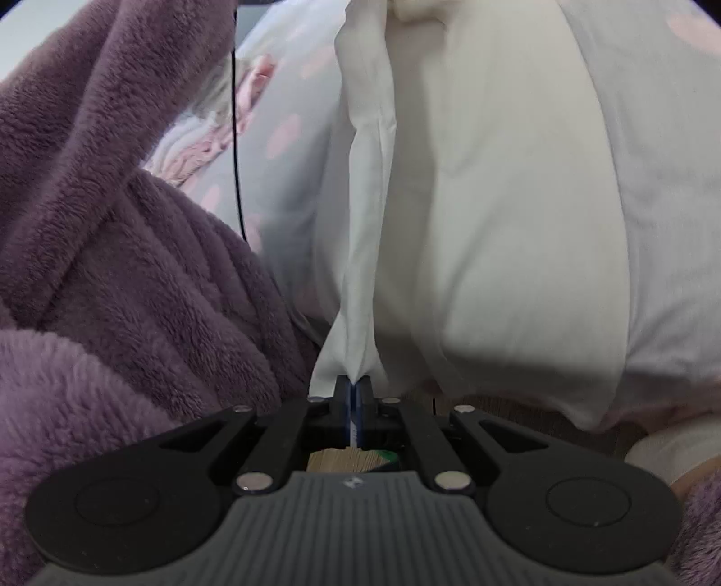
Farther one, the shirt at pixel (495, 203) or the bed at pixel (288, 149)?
The bed.

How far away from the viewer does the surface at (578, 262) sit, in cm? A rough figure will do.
About 17 centimeters.

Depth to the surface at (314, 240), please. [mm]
About 303 millimeters.

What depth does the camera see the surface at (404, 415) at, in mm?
About 92 millimeters.

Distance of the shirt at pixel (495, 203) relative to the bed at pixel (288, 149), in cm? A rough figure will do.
About 29 centimeters.

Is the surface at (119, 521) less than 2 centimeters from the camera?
No.

